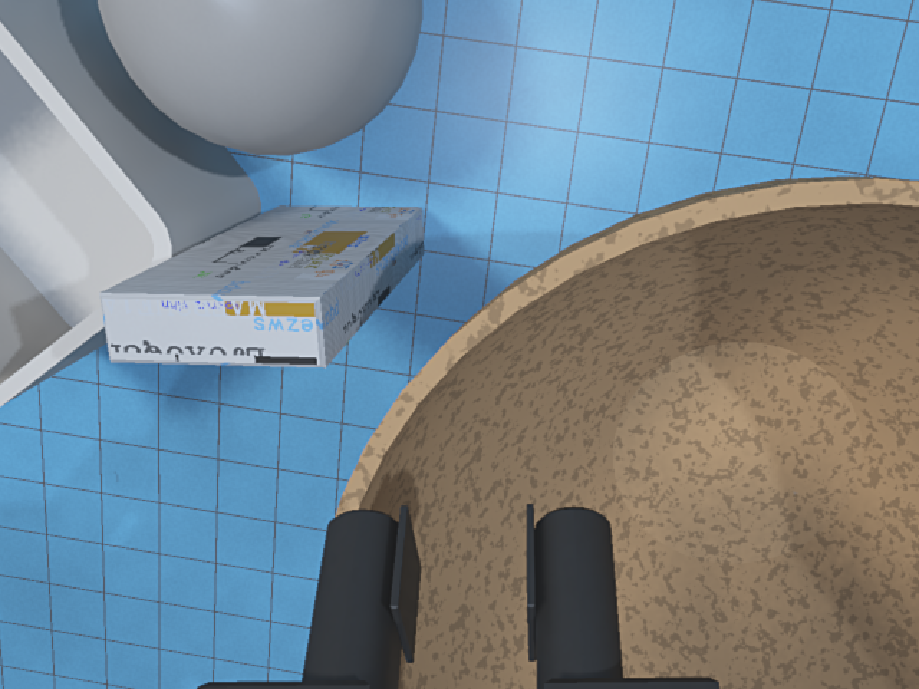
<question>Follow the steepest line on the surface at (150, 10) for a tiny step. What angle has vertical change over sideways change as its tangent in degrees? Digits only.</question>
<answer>23</answer>
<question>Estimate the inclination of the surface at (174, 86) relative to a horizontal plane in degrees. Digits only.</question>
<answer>37</answer>
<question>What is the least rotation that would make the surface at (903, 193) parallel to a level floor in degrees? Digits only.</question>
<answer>0</answer>
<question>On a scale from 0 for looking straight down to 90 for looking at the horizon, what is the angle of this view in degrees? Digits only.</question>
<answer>21</answer>
